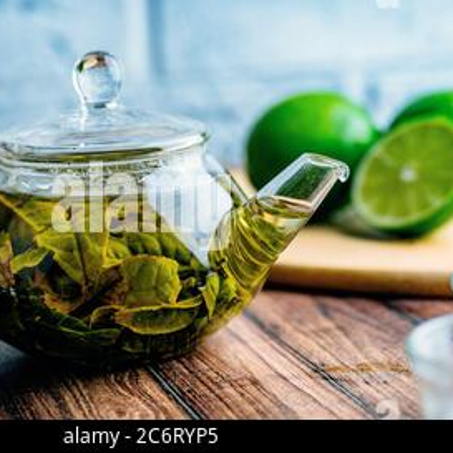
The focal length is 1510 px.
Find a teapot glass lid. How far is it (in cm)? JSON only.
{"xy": [102, 121], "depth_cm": 52.4}
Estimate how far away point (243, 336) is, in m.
0.566
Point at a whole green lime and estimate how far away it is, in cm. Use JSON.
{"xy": [309, 136], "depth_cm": 69.5}
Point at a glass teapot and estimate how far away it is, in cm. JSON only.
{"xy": [107, 228], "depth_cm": 50.3}
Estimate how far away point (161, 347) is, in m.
0.523
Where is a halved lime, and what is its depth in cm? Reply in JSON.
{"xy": [417, 178], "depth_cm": 66.9}
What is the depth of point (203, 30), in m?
0.917
